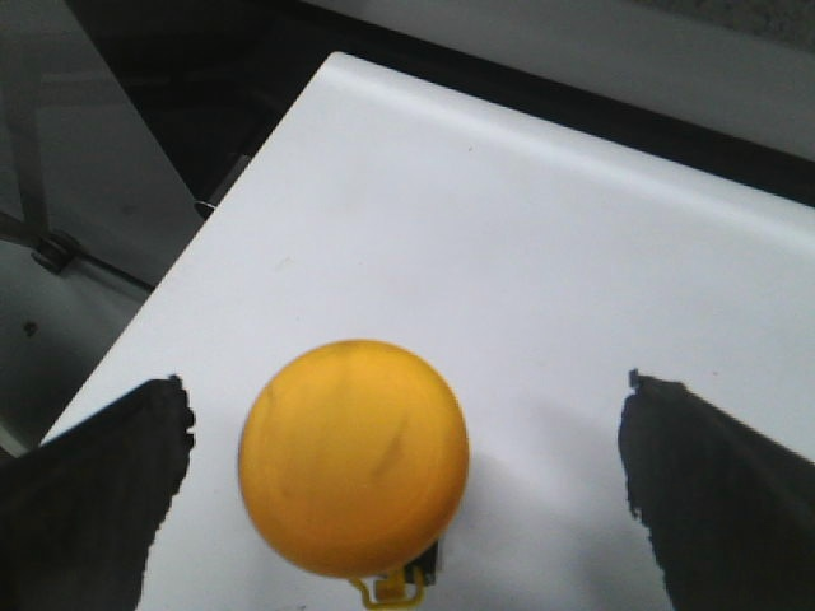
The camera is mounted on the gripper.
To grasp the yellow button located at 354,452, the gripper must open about 3.7 centimeters.
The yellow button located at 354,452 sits 10.1 centimeters from the camera.
